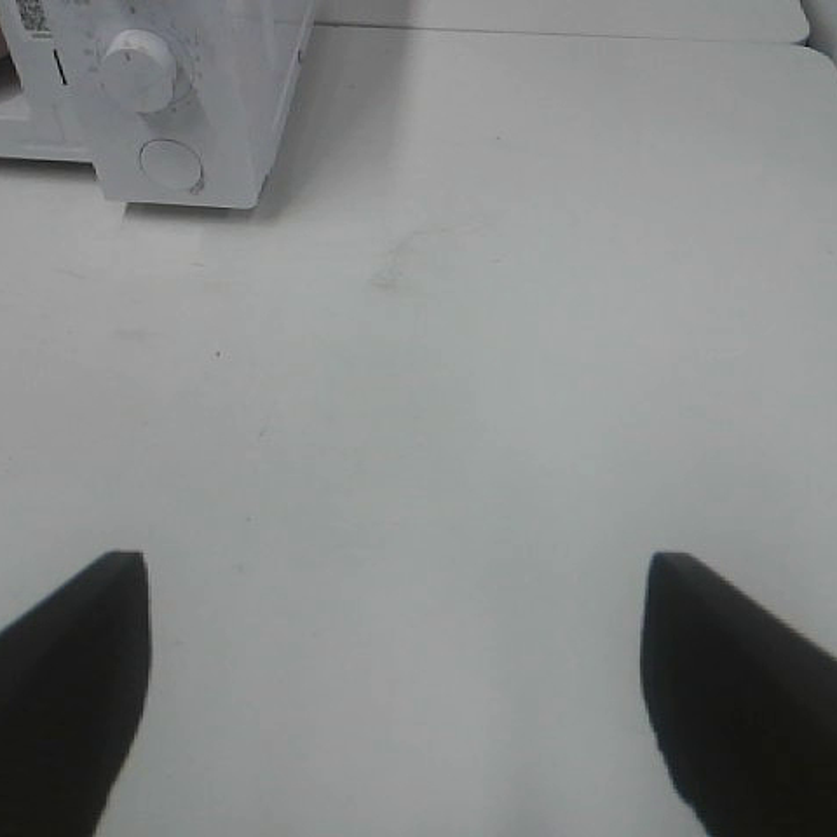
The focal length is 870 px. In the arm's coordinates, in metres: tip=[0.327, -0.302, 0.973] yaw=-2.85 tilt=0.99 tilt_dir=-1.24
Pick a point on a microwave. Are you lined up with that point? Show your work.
Microwave: pixel (192, 103)
Where the gripper would land, going straight down: below the picture
Gap right in the picture ≈ -0.113 m
Gap up in the picture ≈ 0.347 m
Picture right, in the arm's axes = (cos(yaw), sin(yaw)) = (cos(-2.85), sin(-2.85)) = (-0.958, -0.287)
Picture up, in the arm's axes = (-sin(yaw), cos(yaw)) = (0.287, -0.958)
Move = gap right × picture right + gap up × picture up = -0.113 × (-0.958, -0.287) + 0.347 × (0.287, -0.958) = (0.208, -0.300) m
Target = tip + move = (0.327, -0.302) + (0.208, -0.300) = (0.535, -0.602) m
Length of the move = √(0.208² + (-0.300)²) = 0.365 m
Lined up (within 0.02 m)? 0.365 ≥ 0.02, so no
